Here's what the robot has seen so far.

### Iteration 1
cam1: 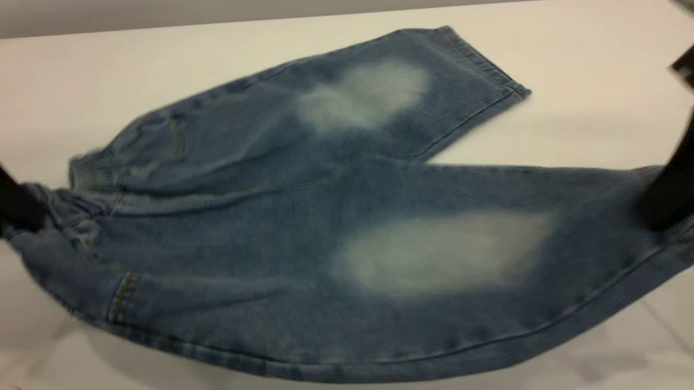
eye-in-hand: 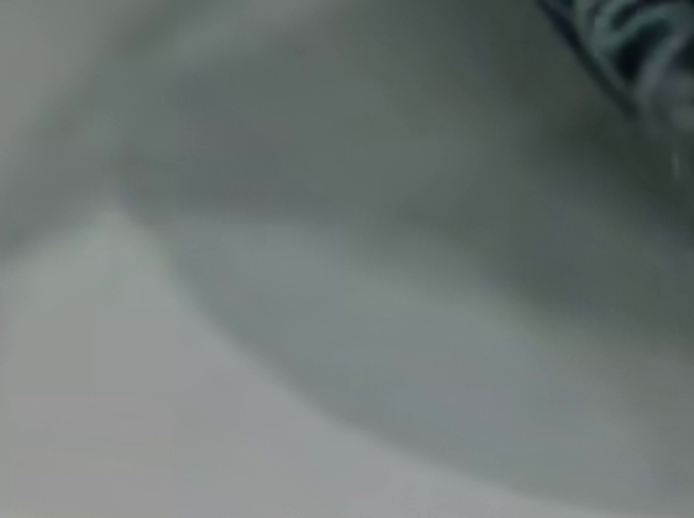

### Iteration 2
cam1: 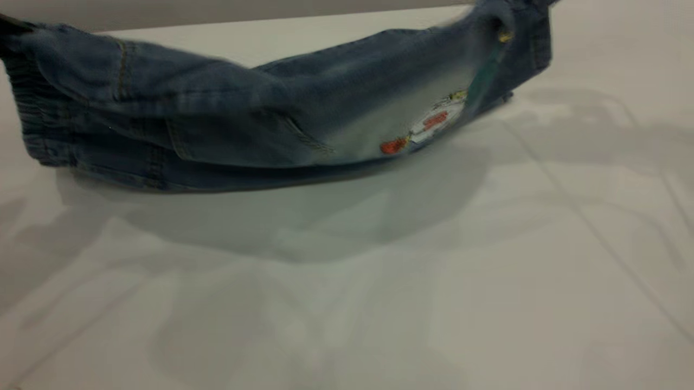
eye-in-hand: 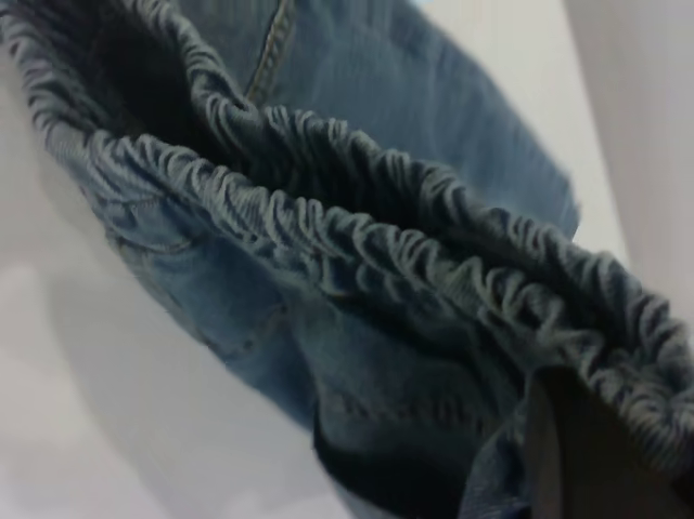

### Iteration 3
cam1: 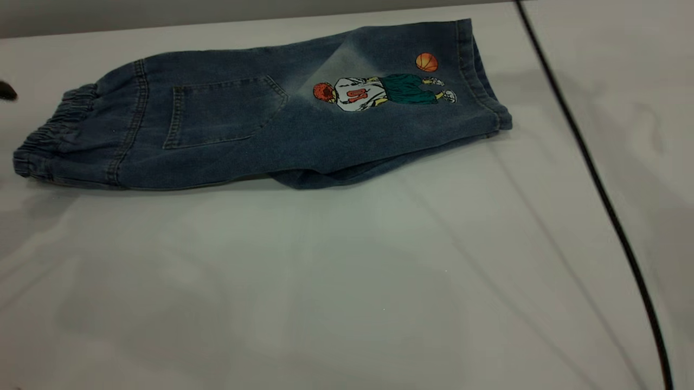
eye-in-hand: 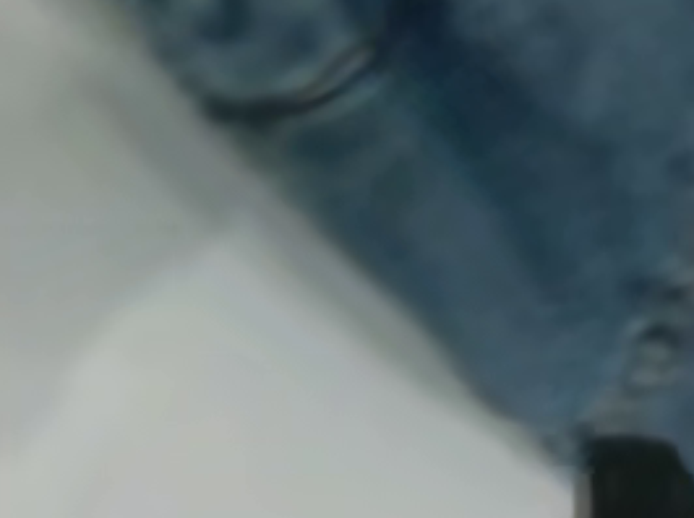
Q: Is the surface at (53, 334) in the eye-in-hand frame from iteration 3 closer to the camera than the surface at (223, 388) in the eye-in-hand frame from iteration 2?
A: Yes.
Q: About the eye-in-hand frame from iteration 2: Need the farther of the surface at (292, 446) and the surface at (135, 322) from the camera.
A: The surface at (292, 446).
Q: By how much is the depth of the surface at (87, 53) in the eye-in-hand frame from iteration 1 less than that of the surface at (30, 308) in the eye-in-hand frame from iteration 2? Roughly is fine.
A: 4 centimeters.
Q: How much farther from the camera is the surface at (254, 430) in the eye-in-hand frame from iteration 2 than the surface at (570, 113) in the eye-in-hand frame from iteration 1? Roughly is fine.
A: 8 centimeters.
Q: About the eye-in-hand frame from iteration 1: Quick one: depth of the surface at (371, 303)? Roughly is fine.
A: 24 centimeters.
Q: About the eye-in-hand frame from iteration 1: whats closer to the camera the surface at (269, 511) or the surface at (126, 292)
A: The surface at (126, 292).
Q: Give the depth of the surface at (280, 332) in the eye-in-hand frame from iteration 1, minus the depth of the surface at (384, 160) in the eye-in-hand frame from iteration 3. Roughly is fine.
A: 3 centimeters.
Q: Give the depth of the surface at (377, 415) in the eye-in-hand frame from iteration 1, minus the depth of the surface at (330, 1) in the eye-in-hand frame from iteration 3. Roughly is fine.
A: 7 centimeters.
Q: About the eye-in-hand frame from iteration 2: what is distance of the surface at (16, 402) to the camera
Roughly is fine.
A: 23 centimeters.
